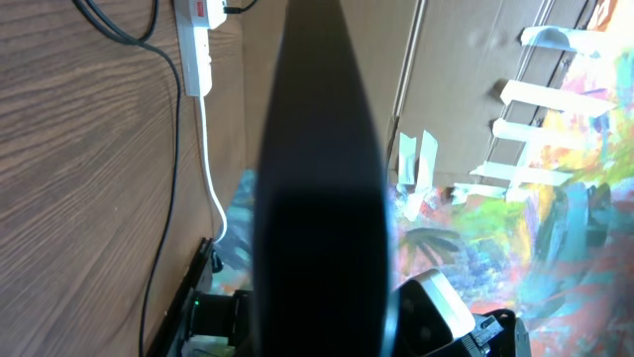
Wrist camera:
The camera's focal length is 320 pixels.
* **farther of the spot at (233, 176) and the spot at (402, 161):** the spot at (402, 161)
* **farther from camera (the spot at (259, 43) vs the spot at (156, 244)):** the spot at (259, 43)
* **the spot at (374, 51) to the spot at (45, 267) straight line:** 0.824m
* **closer to viewer the spot at (527, 252) vs the spot at (374, 51):** the spot at (374, 51)
* **depth to the spot at (45, 267):** 0.247m
